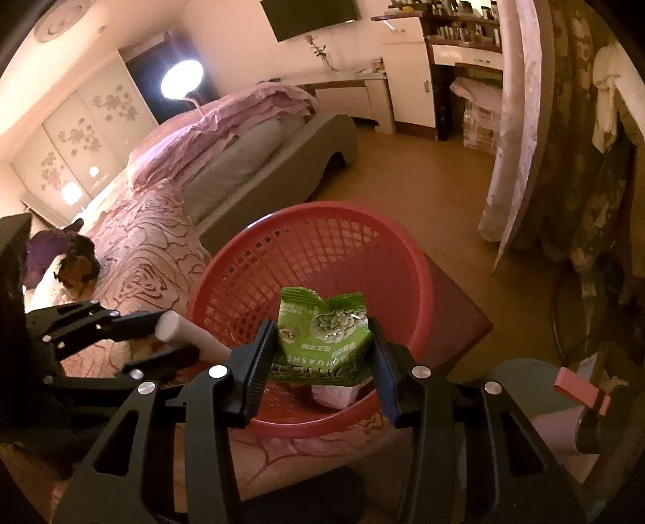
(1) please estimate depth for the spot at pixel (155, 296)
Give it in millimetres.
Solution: Close to 189 millimetres.
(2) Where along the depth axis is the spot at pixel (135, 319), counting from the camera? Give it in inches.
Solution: Looks like 5.4 inches.
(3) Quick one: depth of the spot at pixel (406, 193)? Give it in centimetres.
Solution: 101.9 centimetres.
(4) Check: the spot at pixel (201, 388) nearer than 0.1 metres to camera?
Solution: Yes.
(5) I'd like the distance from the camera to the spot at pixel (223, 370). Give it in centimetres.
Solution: It's about 7.6 centimetres away.
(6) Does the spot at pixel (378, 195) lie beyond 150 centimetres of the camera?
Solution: No.
